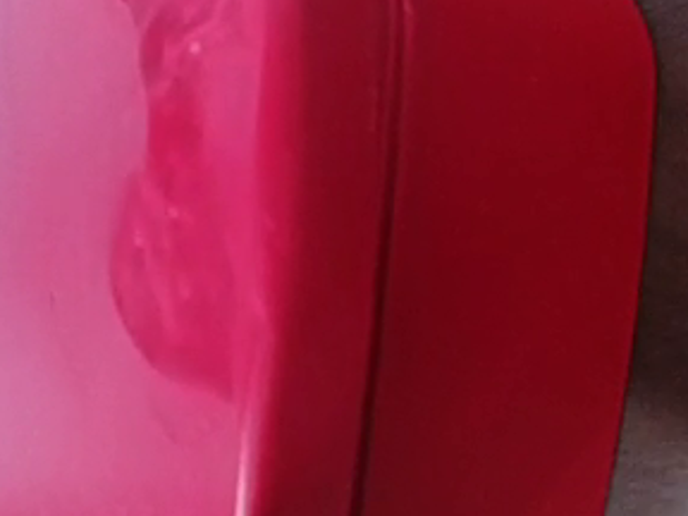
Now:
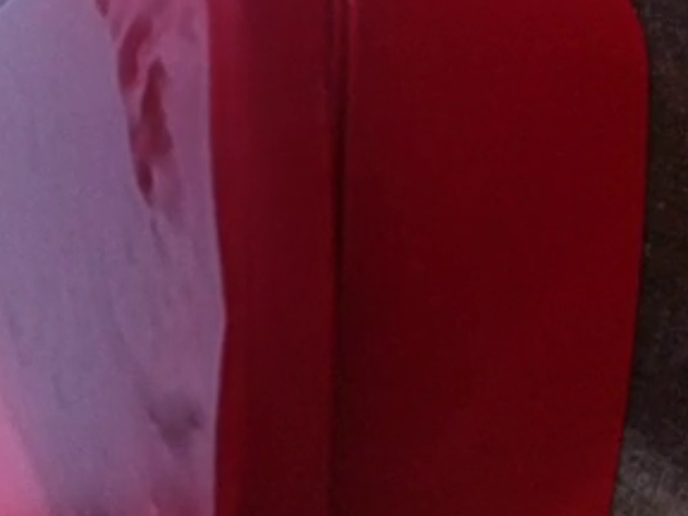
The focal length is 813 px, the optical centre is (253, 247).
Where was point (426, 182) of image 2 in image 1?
moved
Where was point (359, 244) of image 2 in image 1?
moved
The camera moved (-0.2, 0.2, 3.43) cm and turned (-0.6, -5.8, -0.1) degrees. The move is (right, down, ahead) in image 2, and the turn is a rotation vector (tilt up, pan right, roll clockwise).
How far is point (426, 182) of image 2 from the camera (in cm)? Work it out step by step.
In image 1: it moved, so can't triangulate
Depth: about 8.7 cm
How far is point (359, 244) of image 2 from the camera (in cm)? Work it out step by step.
In image 1: it moved, so can't triangulate
Depth: about 8.4 cm
